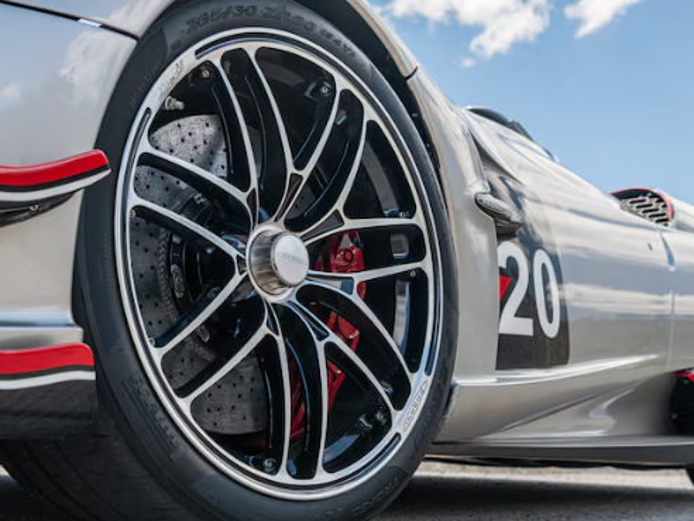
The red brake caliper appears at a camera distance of 1.96 m.
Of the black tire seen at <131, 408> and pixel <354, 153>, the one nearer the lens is the black tire seen at <131, 408>.
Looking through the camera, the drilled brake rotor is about 1.73 m away.
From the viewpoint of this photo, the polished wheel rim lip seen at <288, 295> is 1.74 m away.
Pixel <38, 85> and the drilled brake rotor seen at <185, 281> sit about 0.34 m from each other.
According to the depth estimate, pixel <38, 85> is 1.50 m from the camera.
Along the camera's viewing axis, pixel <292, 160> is 1.81 m out.
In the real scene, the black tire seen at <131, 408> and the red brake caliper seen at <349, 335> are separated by 0.49 m, point to point.
